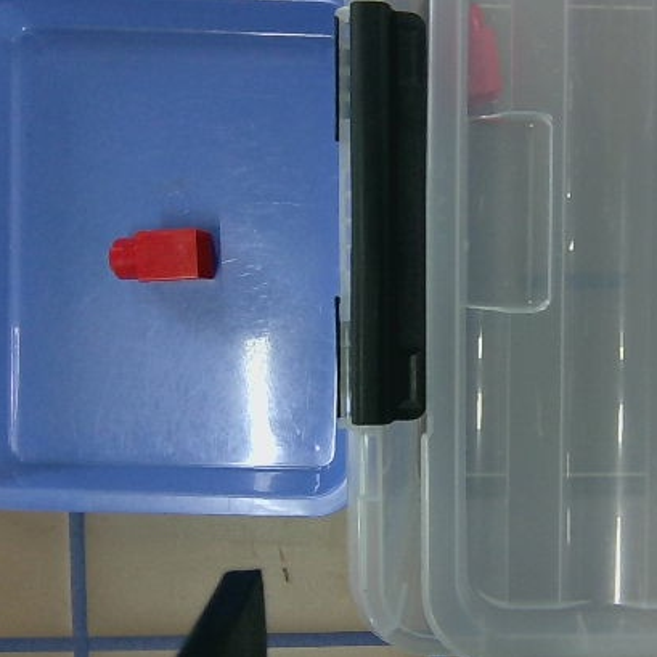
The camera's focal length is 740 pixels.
**Question:** Estimate the distance from the camera to the red block. Use m. Number only.
**Answer:** 0.458

**Question:** Is the red block positioned to the left or right of the gripper in this frame?
**Answer:** left

**Question:** How far do you have to raise or lower the gripper, in its own frame, to point straight at the red block? Use m. Number only. Use signs: + is down.
**Answer:** -0.059

